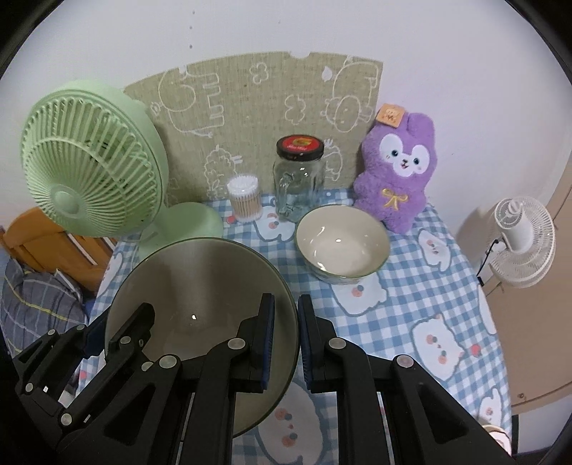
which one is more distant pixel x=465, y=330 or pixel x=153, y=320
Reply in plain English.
Pixel x=465, y=330 is further.
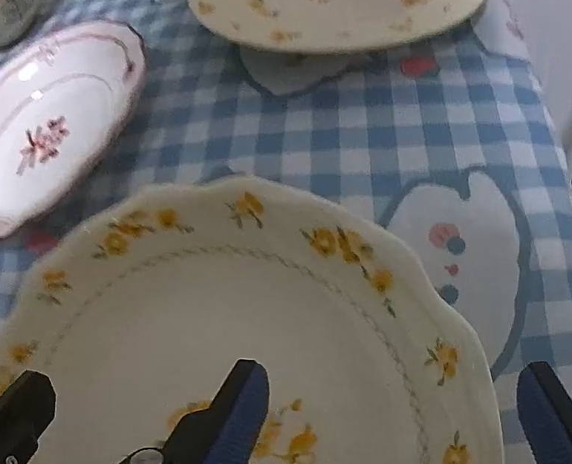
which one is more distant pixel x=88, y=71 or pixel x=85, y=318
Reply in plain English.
Pixel x=88, y=71 is further.
